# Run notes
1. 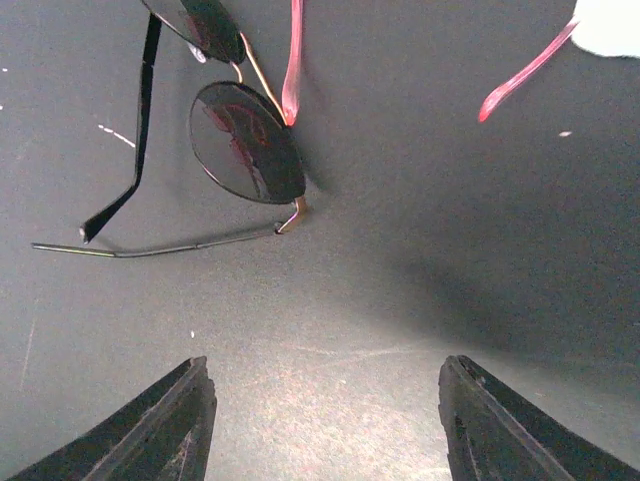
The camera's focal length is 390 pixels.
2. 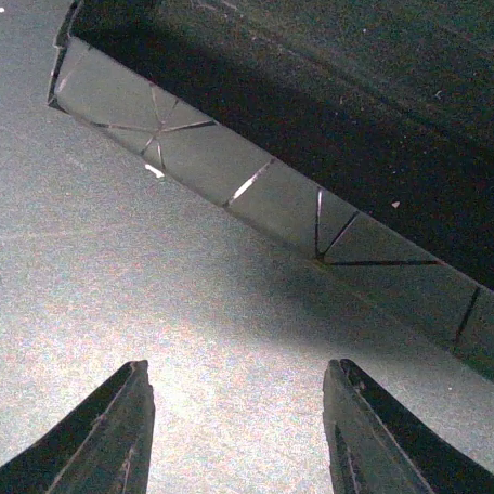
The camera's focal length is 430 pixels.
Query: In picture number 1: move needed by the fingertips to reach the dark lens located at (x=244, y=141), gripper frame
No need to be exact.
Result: 0.03 meters left, 0.04 meters up, 0.08 meters forward
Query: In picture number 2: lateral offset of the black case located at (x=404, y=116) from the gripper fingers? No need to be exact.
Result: 0.05 meters right
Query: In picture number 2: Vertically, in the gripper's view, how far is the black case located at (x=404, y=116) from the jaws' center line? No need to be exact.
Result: 0.05 meters up
